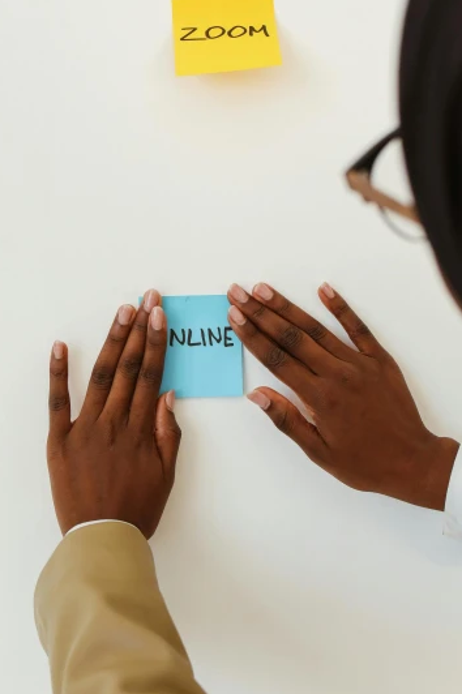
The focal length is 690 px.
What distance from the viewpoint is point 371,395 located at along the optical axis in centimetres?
75

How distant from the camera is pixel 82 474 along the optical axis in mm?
712

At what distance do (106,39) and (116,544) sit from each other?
0.53m

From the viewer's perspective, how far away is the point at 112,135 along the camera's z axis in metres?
0.74

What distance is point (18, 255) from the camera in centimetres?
74

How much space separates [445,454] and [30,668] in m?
0.50

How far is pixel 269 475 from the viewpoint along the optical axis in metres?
0.77

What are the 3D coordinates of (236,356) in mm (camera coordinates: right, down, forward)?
(6, 10, 758)

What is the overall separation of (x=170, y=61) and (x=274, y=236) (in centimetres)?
23

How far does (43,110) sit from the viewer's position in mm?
730

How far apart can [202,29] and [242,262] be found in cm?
26

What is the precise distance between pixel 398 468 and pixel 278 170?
35 centimetres

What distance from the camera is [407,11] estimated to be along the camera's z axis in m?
0.36

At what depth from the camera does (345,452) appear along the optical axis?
2.43 ft

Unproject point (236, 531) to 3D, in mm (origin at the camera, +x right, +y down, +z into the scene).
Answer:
(6, 200, 769)

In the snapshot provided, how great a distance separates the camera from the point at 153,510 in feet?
2.39

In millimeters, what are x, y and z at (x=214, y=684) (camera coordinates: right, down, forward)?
(-18, 362, 775)

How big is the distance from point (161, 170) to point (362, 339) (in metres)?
0.29
